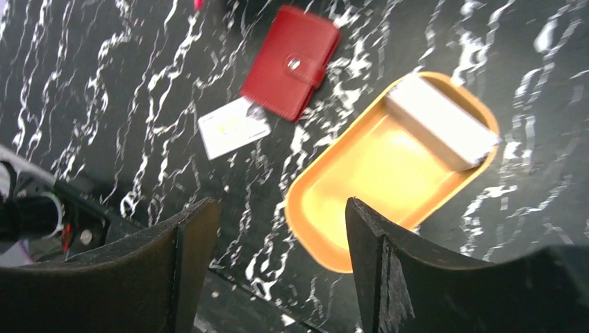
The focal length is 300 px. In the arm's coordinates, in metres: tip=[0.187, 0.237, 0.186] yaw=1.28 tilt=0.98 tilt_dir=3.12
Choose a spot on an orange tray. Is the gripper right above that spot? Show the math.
Orange tray: pixel (362, 188)
Where the gripper would land: (345, 195)
Gap right in the picture ~ 0.018 m
Gap up in the picture ~ 0.006 m
Picture right, in the arm's axes = (cos(yaw), sin(yaw)) = (cos(1.28), sin(1.28)) = (0.287, 0.958)
Picture up, in the arm's axes = (-sin(yaw), cos(yaw)) = (-0.958, 0.287)
Move = gap right * picture right + gap up * picture up = 0.018 * (0.287, 0.958) + 0.006 * (-0.958, 0.287) = (-0.001, 0.019) m
Goal = tip + move = (0.187, 0.237) + (-0.001, 0.019) = (0.186, 0.256) m
Length of the move = sqrt((-0.001)**2 + 0.019**2) = 0.019 m
Lined up (within 0.02 m)? 0.019 < 0.02, so yes
